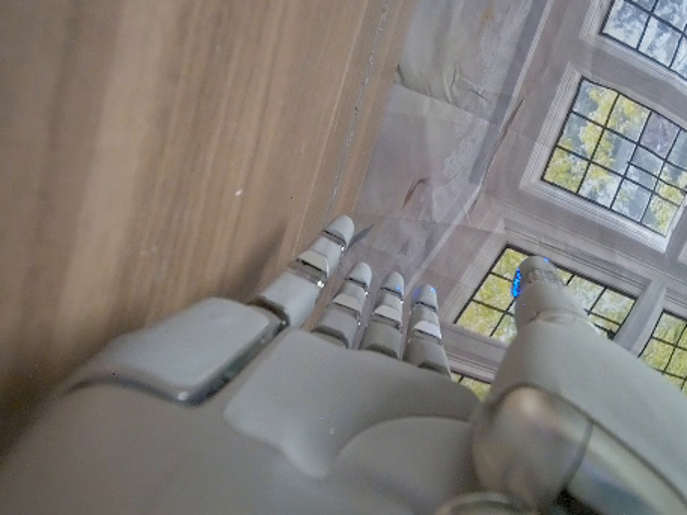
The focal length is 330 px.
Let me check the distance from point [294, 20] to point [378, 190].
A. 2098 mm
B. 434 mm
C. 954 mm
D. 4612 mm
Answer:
B
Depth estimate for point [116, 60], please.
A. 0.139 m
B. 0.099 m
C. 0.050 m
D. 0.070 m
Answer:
D
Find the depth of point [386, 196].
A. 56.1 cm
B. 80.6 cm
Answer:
A
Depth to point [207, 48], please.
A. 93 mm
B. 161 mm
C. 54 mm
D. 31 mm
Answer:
A
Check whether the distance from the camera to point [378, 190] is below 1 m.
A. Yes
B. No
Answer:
A
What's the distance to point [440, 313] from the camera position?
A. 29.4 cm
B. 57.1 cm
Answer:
B
